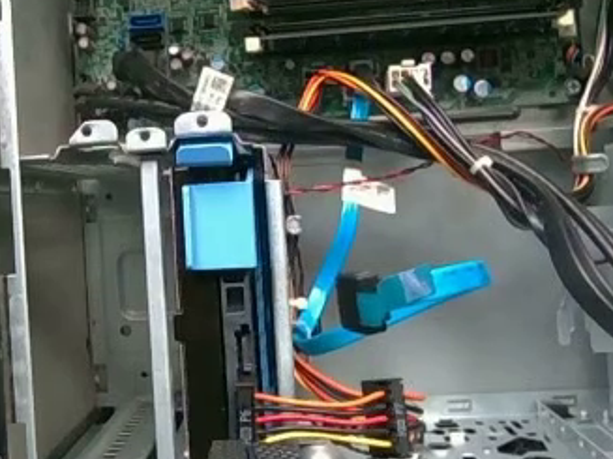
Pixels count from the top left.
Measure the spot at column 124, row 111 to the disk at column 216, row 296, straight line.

Best guess: 12.1 centimeters.

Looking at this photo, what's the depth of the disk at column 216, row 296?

23.2 centimeters, roughly.

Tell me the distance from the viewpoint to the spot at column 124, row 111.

I'd say 31.5 centimeters.

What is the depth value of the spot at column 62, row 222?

34.4 centimeters, roughly.

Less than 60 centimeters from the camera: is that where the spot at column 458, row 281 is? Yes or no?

Yes

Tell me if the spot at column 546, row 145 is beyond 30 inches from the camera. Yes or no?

No

